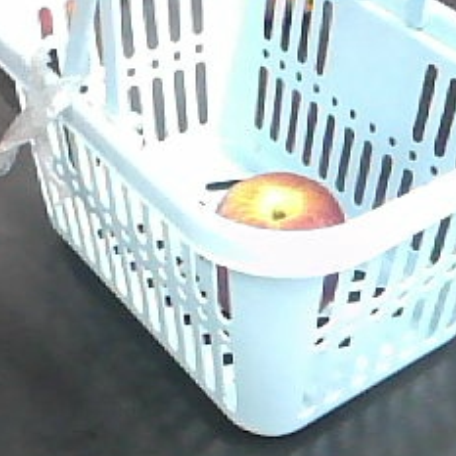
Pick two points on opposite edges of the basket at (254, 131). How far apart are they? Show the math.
Physical span: about 23.5 cm
Endpoints: (68, 244), (453, 11)
Apparent span = sqrt((453 - 68)^2 + (244 - 11)^2) = 450 px
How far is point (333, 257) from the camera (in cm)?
36.3
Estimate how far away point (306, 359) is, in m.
0.43
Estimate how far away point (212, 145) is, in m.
0.63
